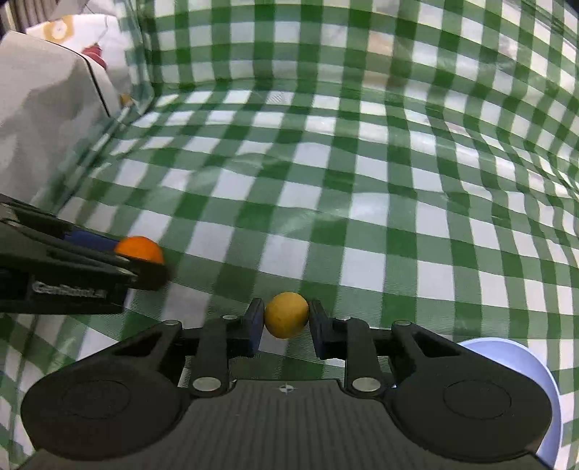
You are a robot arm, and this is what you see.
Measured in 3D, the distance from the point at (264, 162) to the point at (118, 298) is 19.3 centimetres.
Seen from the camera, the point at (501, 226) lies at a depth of 21.1 centimetres.
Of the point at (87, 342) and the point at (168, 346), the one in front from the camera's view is the point at (168, 346).
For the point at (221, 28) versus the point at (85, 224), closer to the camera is the point at (85, 224).
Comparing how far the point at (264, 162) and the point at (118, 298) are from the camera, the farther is the point at (264, 162).
